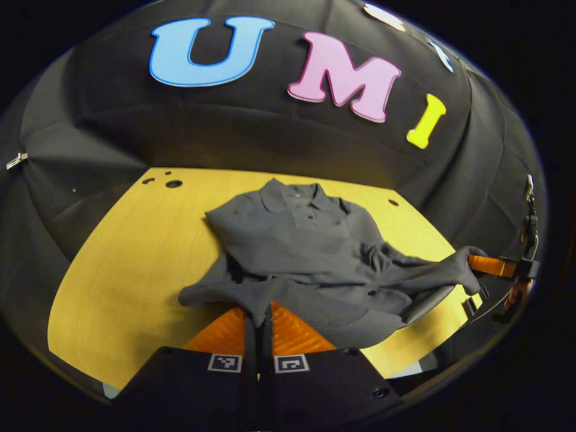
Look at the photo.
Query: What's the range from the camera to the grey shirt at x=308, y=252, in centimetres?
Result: Approximately 29.4 centimetres
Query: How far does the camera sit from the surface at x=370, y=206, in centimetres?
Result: Approximately 64.2 centimetres
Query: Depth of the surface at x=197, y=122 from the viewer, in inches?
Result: Approximately 18.0 inches
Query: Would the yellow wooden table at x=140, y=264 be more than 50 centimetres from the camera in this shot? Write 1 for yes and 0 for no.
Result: 0
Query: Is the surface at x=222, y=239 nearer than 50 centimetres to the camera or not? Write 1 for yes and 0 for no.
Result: 1
